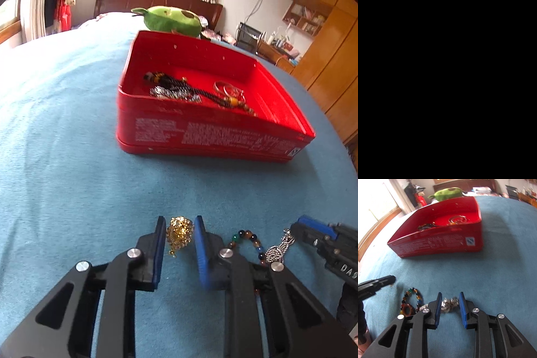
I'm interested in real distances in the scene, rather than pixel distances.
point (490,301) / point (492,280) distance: 35 millimeters
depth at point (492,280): 125 millimeters
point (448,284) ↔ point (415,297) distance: 73 millimeters
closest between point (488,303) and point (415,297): point (488,303)
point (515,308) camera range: 88 millimeters
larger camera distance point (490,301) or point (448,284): point (448,284)
